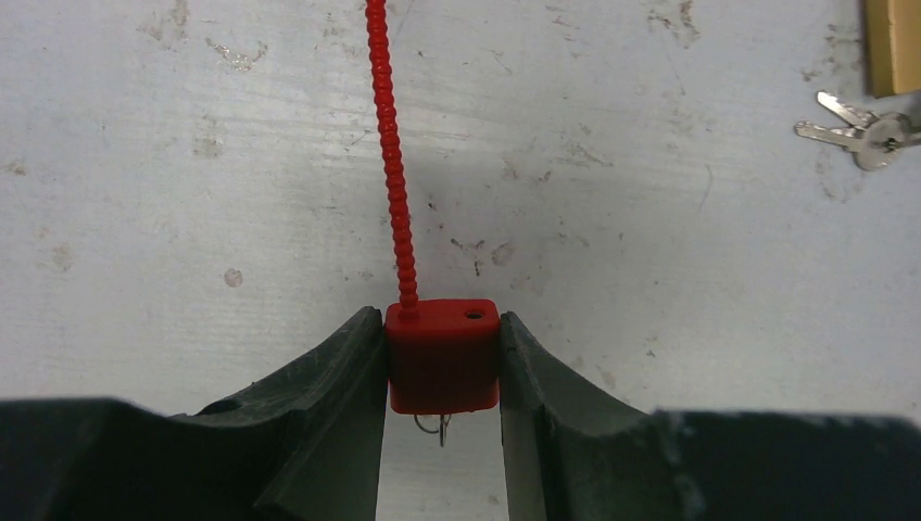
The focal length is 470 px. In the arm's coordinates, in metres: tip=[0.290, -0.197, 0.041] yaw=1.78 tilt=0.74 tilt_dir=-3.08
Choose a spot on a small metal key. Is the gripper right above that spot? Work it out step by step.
Small metal key: pixel (878, 136)
Where the gripper would land: (441, 319)
Offset right in the picture ≈ 0.176 m
Offset up in the picture ≈ 0.063 m
Picture right, in the arm's axes = (cos(yaw), sin(yaw)) = (cos(1.78), sin(1.78)) = (-0.208, 0.978)
Picture up, in the arm's axes = (-sin(yaw), cos(yaw)) = (-0.978, -0.208)
Move = offset right · picture right + offset up · picture up = 0.176 · (-0.208, 0.978) + 0.063 · (-0.978, -0.208) = (-0.098, 0.159) m
Target = tip + move = (0.290, -0.197) + (-0.098, 0.159) = (0.192, -0.038) m
Distance to move = √((-0.098)² + 0.159²) = 0.187 m
Lined up (within 0.02 m)? 0.187 ≥ 0.02, so no
